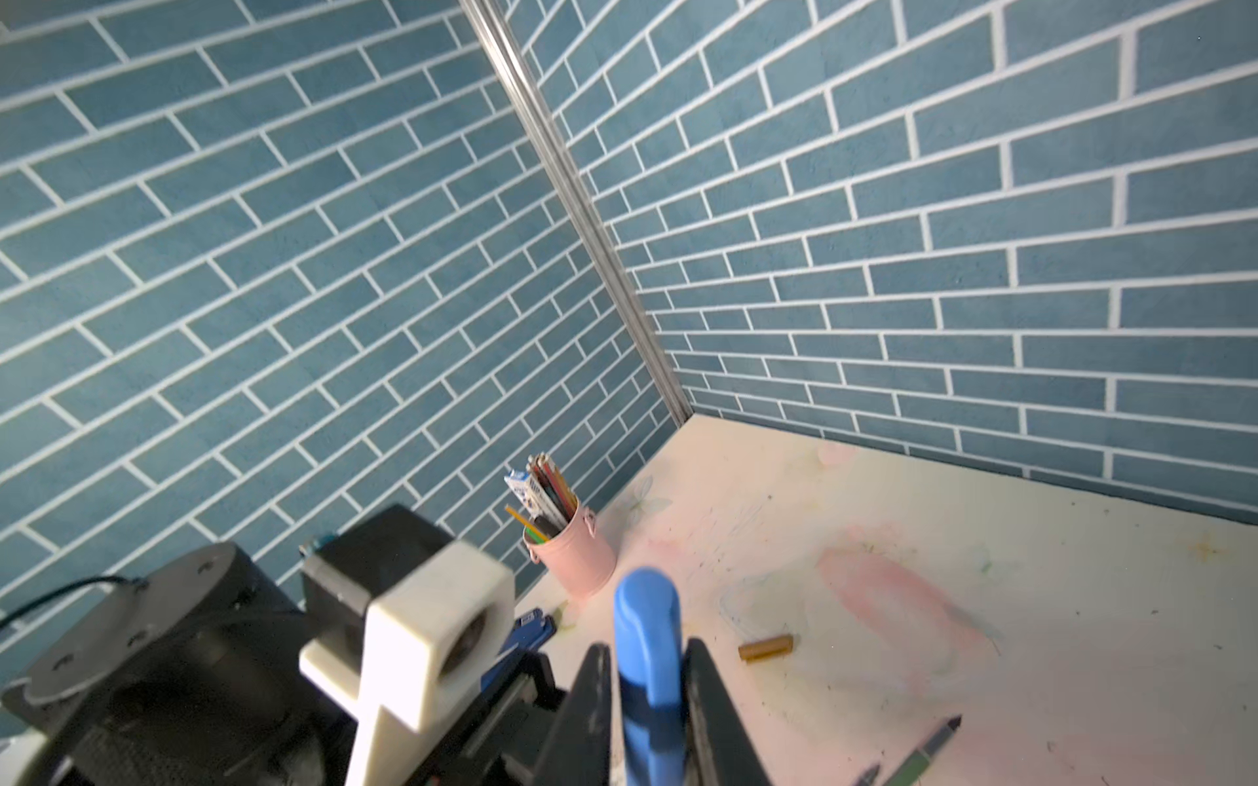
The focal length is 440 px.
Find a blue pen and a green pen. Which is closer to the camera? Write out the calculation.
Blue pen: pixel (648, 607), depth: about 8.1 cm
Green pen: pixel (937, 743), depth: about 35.5 cm
Compare the depths: 8.1 < 35.5
Closer to the camera: blue pen
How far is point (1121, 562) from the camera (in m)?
0.39
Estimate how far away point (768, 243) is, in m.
0.54
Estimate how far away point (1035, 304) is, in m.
0.39
